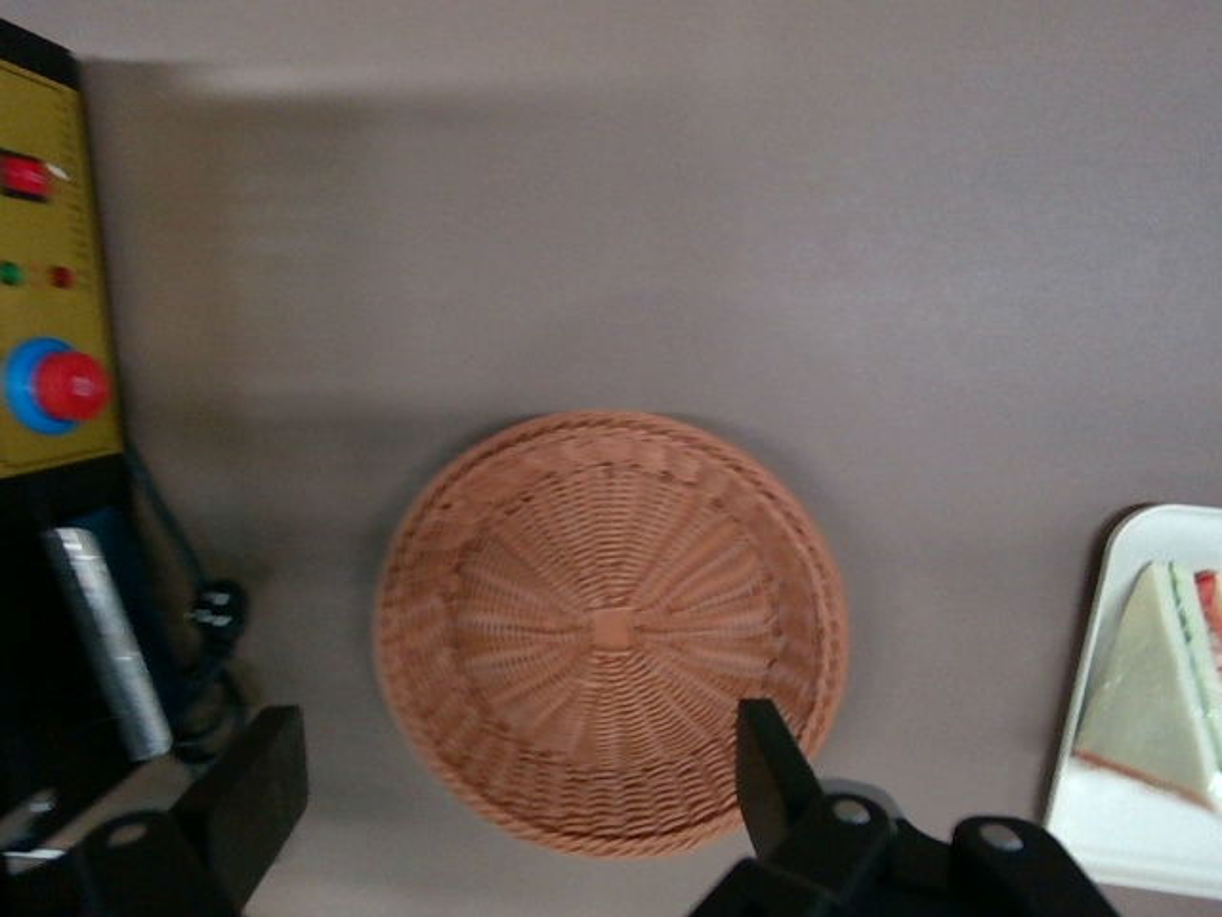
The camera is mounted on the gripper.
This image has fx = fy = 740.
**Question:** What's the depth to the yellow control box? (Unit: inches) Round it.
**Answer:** 17 inches

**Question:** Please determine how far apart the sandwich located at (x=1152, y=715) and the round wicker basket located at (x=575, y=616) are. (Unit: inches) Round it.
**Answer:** 15 inches

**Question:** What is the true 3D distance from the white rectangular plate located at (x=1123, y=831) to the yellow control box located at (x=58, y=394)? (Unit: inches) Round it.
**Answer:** 29 inches

